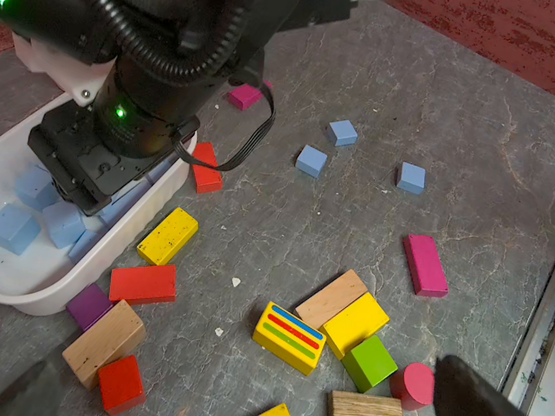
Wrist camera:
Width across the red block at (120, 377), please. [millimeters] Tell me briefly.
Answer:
In reality, the red block at (120, 377) is 31 millimeters wide.
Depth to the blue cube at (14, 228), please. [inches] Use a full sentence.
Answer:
From the viewpoint of this photo, the blue cube at (14, 228) is 14.3 inches away.
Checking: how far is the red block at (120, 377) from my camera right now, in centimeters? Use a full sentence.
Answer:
The distance from the camera to the red block at (120, 377) is 29.9 centimeters.
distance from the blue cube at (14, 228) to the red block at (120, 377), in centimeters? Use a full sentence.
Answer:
As the crow flies, the blue cube at (14, 228) to the red block at (120, 377) is 16.9 centimeters.
